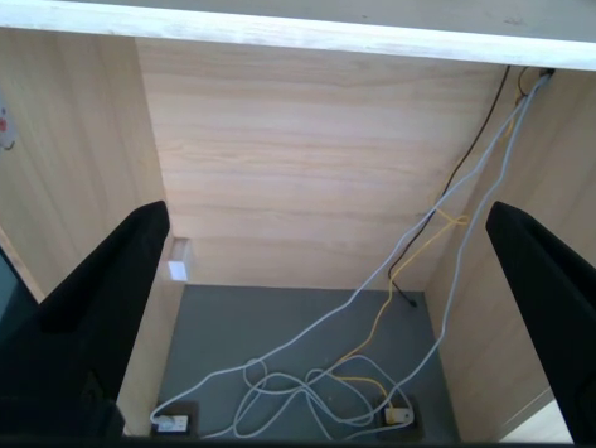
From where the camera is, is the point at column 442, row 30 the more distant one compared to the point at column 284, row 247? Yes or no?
No.
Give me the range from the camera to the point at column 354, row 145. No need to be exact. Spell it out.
Ninety-one centimetres.
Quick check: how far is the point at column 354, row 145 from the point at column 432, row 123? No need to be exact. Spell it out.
Sixteen centimetres.
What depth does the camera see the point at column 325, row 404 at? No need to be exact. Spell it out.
One hundred four centimetres.
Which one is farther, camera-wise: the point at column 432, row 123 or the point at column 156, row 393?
The point at column 156, row 393.
